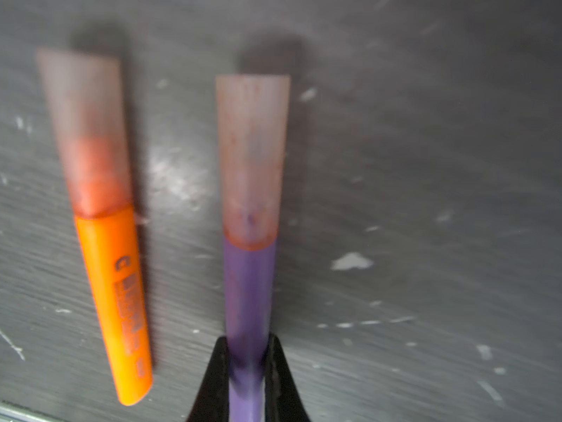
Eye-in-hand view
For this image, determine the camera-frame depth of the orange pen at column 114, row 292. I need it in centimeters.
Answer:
Depth: 6.8 cm.
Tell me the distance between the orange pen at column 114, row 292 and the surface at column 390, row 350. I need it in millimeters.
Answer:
Roughly 104 mm in a straight line.
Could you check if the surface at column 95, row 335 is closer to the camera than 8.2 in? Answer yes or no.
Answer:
Yes
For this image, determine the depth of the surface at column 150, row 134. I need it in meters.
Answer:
Roughly 0.060 m from the viewpoint.
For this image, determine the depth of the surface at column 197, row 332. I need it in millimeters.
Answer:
It's 96 mm away.
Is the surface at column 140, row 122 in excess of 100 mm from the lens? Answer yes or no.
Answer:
No
